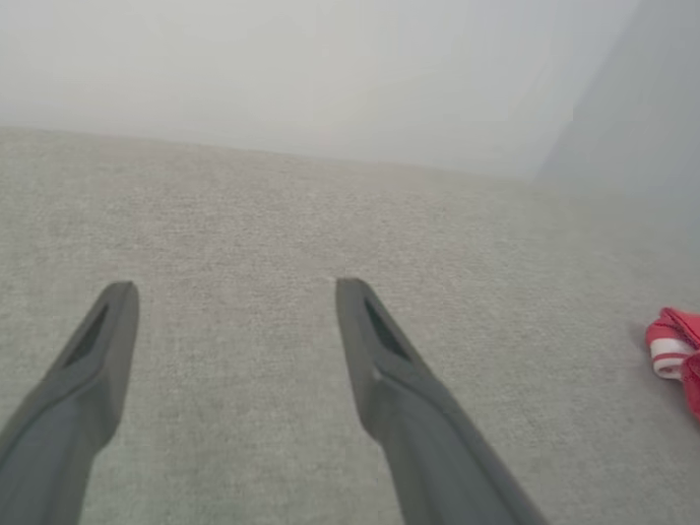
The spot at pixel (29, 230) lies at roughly 9 in from the camera.
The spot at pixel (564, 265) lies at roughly 14 in from the camera.
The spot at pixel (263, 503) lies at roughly 6 in from the camera.
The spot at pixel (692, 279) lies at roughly 16 in from the camera.
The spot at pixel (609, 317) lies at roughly 13 in from the camera.
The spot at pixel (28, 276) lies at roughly 8 in from the camera.
